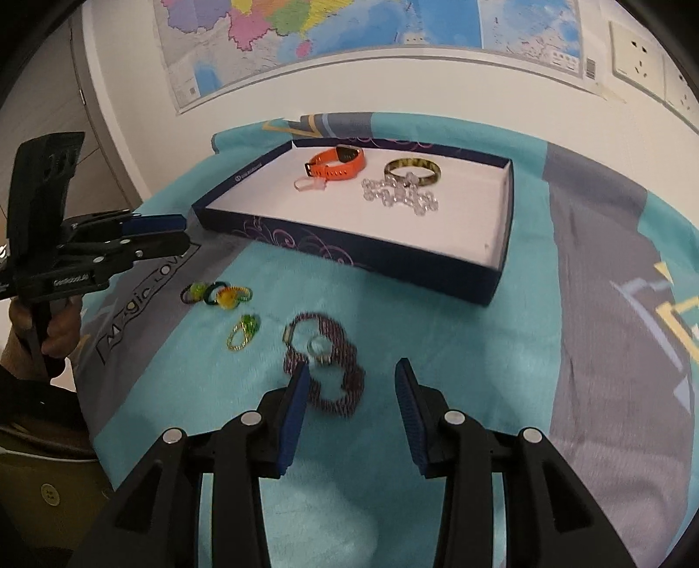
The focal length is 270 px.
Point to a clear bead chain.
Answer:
(400, 195)

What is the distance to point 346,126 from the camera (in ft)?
1.175

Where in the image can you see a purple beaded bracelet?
(328, 376)

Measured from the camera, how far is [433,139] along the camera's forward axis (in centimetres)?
30.7

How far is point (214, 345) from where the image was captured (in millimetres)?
162

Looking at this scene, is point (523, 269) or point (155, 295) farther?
point (155, 295)

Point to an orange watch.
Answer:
(337, 164)

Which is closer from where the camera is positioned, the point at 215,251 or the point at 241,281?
the point at 241,281

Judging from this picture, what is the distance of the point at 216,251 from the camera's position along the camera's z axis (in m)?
0.231

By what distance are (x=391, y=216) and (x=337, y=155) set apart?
15.3cm

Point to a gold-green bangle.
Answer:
[413,173]

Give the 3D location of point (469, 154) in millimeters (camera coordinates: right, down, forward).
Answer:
(128, -159, 237)

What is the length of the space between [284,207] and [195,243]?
4.20 inches

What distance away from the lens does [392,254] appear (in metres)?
0.157

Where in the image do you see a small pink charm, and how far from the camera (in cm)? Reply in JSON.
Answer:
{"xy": [308, 185], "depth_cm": 27.5}

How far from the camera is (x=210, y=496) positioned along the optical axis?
0.100 metres

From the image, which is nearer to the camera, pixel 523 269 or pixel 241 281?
pixel 523 269

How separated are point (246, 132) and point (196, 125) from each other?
0.845ft

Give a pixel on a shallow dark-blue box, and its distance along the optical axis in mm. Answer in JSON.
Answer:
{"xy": [376, 258], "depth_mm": 167}

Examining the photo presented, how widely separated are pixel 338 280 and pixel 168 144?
0.961 metres

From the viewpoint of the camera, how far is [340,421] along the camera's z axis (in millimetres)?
122

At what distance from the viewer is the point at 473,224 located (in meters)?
0.198

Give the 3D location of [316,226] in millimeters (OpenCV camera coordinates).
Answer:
(-23, -50, 172)
